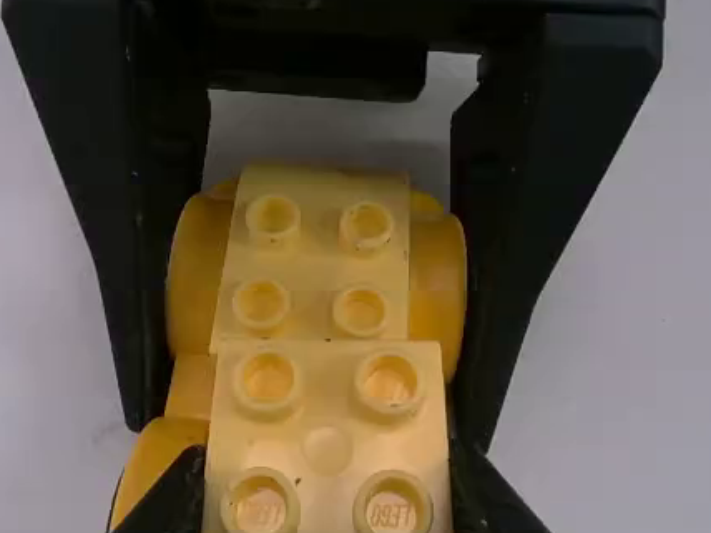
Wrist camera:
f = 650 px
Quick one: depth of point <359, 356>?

around 9.2cm

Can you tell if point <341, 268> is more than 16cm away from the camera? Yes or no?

no

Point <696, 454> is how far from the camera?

around 14.2cm

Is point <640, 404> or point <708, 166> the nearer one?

point <640, 404>

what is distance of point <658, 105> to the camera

around 18.9cm

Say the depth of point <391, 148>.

around 17.5cm

